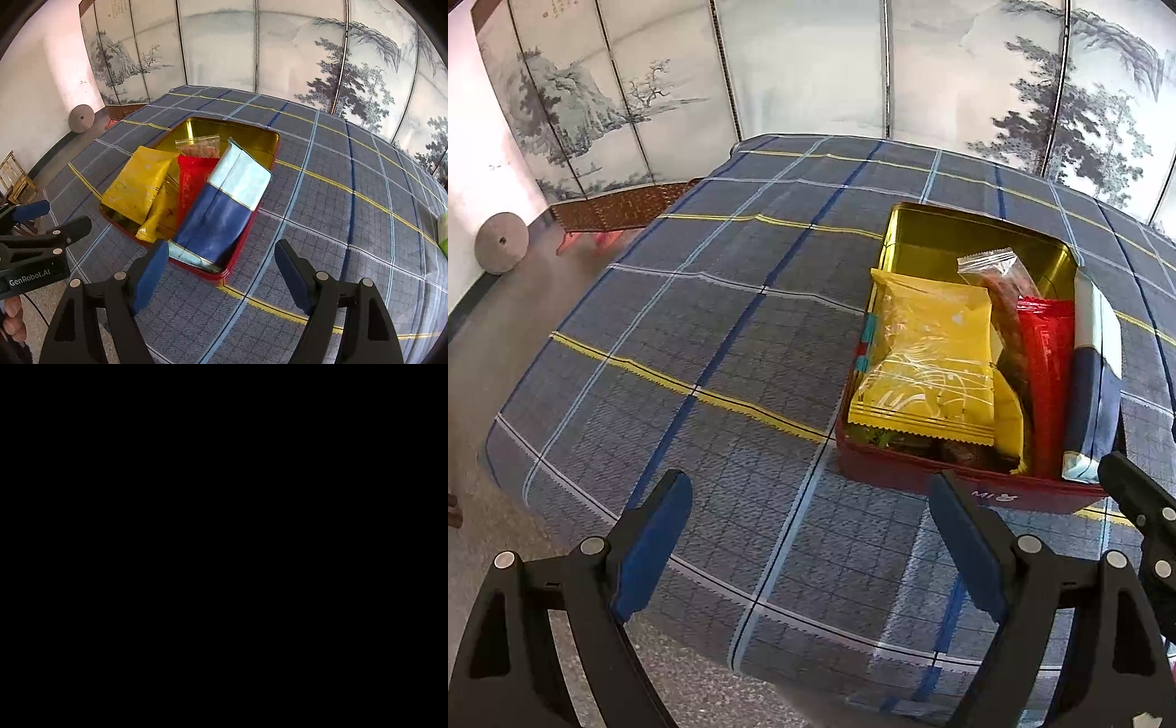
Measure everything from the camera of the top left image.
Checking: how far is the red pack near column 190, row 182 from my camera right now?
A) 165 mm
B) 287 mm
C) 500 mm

A)

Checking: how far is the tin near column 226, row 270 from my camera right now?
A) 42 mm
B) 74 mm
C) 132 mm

C)

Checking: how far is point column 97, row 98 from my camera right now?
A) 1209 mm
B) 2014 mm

B)

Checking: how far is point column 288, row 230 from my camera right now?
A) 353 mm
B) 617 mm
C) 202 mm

C)

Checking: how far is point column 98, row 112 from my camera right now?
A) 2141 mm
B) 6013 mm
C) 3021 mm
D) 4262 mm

A)

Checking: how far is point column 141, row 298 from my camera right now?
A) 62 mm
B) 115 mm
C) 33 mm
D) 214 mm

A)

